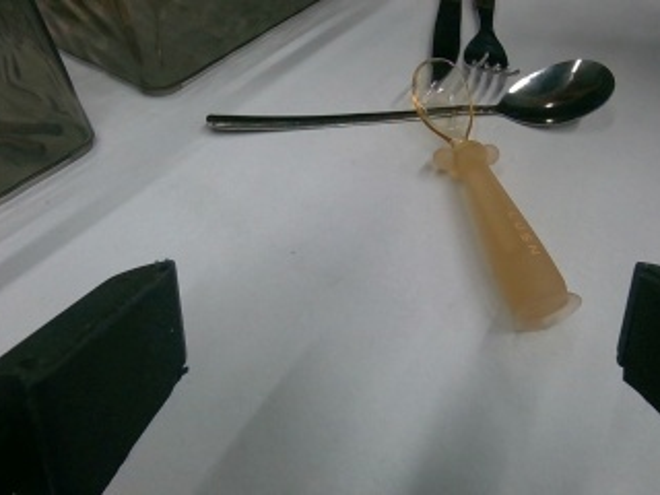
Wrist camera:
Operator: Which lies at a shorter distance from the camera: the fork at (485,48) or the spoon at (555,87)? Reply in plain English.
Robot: The spoon is the nearer one.
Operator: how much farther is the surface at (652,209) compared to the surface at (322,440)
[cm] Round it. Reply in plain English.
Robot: The gap is 6 centimeters.
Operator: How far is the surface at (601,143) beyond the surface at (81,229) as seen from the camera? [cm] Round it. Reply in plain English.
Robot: by 4 centimeters
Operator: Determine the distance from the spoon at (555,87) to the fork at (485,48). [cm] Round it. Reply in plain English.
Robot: It comes to 5 centimeters.
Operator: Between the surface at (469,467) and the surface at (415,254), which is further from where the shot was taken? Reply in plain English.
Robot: The surface at (415,254) is the more distant one.
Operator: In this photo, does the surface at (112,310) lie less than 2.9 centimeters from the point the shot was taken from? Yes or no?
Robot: No.
